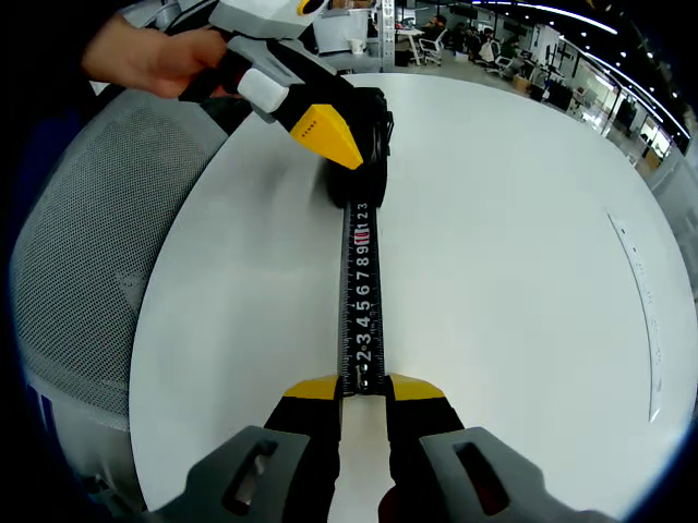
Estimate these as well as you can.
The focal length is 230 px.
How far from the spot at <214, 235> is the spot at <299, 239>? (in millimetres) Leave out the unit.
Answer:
92
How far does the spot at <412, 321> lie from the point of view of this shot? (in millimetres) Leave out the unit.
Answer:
141
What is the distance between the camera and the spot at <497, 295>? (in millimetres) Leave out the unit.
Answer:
143
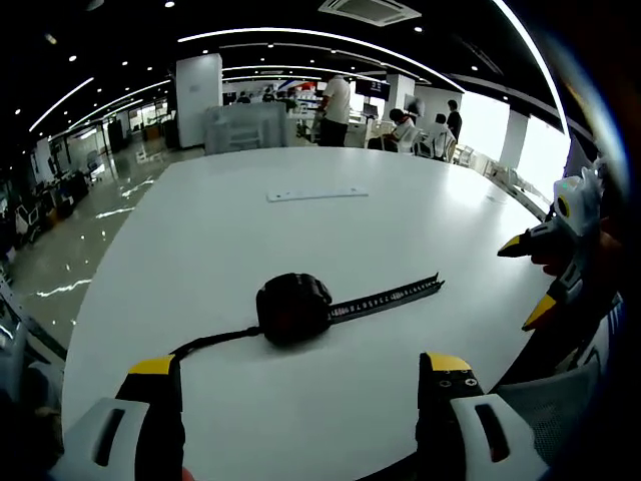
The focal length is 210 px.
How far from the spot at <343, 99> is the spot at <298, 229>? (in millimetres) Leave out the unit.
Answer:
2595
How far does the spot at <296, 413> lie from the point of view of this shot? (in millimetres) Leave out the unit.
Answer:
182
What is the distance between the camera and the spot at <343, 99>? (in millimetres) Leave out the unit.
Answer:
2153
